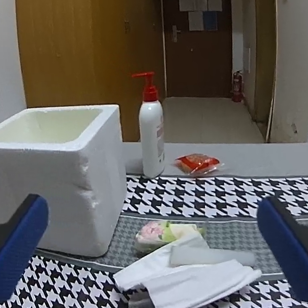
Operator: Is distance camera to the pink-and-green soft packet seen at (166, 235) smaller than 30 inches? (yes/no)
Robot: Yes
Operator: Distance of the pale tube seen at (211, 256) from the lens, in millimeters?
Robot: 288 millimeters
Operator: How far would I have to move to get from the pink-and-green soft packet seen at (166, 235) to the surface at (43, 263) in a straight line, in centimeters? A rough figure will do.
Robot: 17 centimeters
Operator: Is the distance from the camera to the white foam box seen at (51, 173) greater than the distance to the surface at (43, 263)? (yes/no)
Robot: No
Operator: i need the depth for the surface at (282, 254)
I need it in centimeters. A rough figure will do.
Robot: 9 centimeters
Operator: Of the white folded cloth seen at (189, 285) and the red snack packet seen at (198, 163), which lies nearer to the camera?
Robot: The white folded cloth
